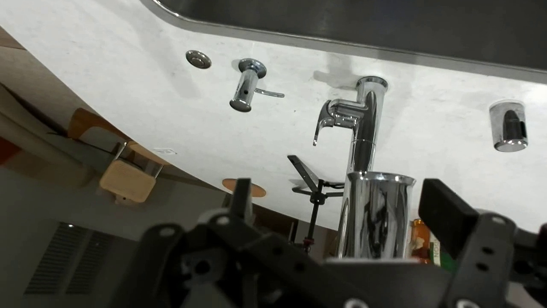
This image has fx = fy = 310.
Q: Which is further off, the black tripod or the soap dispenser? Answer in JSON.
A: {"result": "black tripod"}
Q: how long is the chrome cap actually, not in the image
(in meters) Answer in JSON.
A: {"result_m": 0.078}
Q: How far apart, point to point, are the black tripod at x=317, y=196 and the chrome cap at x=509, y=126 (meters)? Answer in JSON.
A: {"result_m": 0.616}
